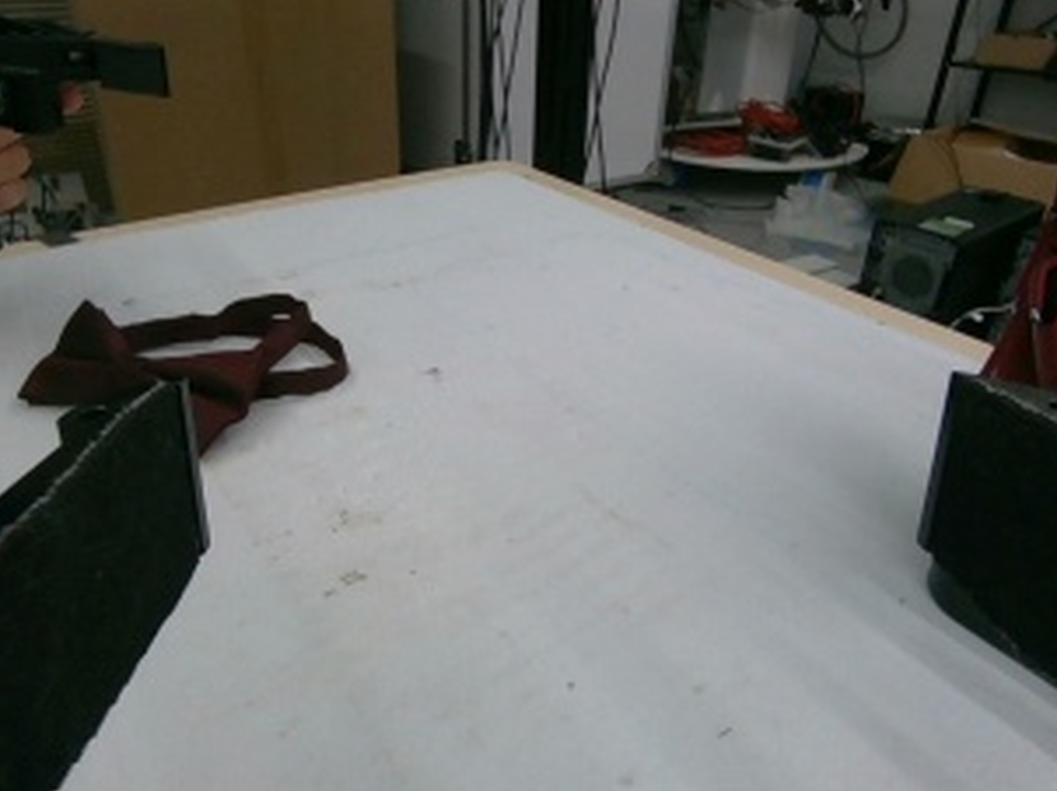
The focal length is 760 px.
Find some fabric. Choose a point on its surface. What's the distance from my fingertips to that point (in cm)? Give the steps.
Where the fingertips would meet: pixel (541, 416), depth ≈ 11.2 cm
Fabric: pixel (99, 365), depth ≈ 35.2 cm
Forward = object depth − fingertip depth = 35.2 − 11.2 = 24.0 cm
Right of the fingertips ≈ -18.6 cm
Down from the fingertips ≈ -1.0 cm
Straight-line distance = √(forward² + right² + down²) = √(24.0² + (-18.6)² + (-1.0)²) = 30.4 cm
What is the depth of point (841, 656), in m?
0.23
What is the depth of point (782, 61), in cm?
283.5
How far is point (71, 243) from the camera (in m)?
0.56
